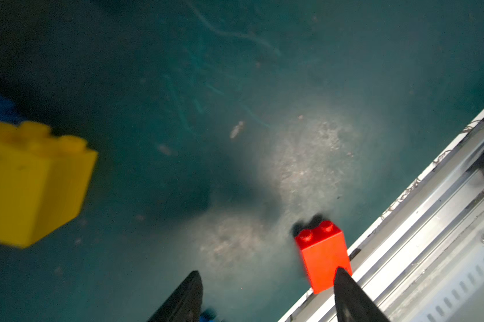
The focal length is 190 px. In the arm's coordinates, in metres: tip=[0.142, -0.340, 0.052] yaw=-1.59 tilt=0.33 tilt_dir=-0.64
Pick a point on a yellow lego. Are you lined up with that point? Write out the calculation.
Yellow lego: at (44, 165)
Going straight down, the gripper lands at: (253, 223)
Error right in the image ≈ -0.092 m
Error up in the image ≈ 0.051 m
Image right, in the arm's axes = (cos(yaw), sin(yaw)) = (cos(-1.59), sin(-1.59)) = (-0.019, -1.000)
Image up, in the arm's axes = (-sin(yaw), cos(yaw)) = (1.000, -0.019)
Move = error right × image right + error up × image up = -0.092 × (-0.019, -1.000) + 0.051 × (1.000, -0.019) = (0.053, 0.091) m
Target = tip + move = (0.142, -0.340) + (0.053, 0.091) = (0.195, -0.249) m
Distance to move = √(0.053² + 0.091²) = 0.105 m
Lined up (within 0.02 m)? 0.105 ≥ 0.02, so no
